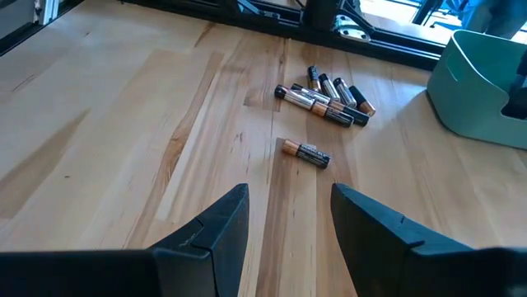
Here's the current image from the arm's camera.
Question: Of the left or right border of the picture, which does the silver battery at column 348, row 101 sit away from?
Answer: left

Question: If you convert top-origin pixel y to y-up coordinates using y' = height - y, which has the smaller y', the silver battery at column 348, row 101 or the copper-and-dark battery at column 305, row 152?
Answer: the copper-and-dark battery

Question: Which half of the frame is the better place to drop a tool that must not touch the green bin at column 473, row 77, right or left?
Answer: left

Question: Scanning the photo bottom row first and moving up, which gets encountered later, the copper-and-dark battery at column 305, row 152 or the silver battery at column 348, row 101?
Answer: the silver battery

